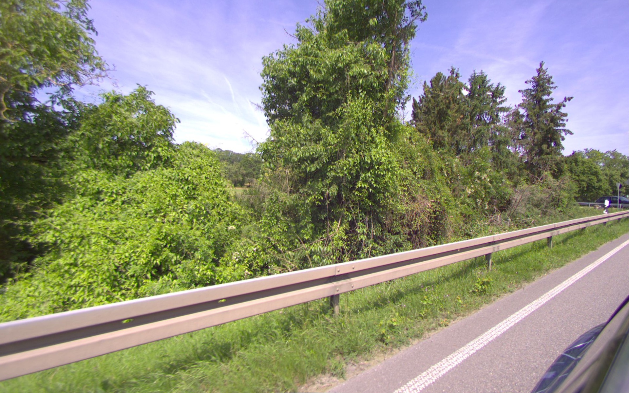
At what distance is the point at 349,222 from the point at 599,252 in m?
6.52

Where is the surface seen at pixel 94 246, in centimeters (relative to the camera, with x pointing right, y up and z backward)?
(-383, -93, -578)

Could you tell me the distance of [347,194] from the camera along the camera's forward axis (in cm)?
898

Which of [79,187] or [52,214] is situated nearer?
[52,214]

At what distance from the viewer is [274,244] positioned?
351 inches

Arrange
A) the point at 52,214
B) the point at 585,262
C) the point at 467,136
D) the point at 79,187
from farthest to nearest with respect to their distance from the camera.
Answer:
the point at 467,136, the point at 585,262, the point at 79,187, the point at 52,214

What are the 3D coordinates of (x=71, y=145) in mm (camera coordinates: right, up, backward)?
(-5544, 1044, -7545)

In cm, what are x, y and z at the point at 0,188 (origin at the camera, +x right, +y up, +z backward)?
(-766, 9, -803)

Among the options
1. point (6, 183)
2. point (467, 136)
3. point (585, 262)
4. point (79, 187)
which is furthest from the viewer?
point (467, 136)

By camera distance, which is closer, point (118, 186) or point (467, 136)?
point (118, 186)

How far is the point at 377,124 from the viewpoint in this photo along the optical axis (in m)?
8.57

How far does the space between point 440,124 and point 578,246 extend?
1395 centimetres

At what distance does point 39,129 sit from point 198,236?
4664 mm

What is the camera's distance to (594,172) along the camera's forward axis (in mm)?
66085

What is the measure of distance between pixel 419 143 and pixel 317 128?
18.5 ft

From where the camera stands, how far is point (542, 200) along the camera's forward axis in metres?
21.8

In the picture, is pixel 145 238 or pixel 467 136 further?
pixel 467 136

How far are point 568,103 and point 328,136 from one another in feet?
84.7

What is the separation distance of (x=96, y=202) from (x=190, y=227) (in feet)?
6.48

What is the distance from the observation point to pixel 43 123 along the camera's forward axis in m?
7.50

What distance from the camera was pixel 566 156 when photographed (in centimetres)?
2793

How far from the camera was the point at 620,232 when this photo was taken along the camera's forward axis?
12176mm

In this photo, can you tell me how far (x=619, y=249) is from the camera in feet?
29.7
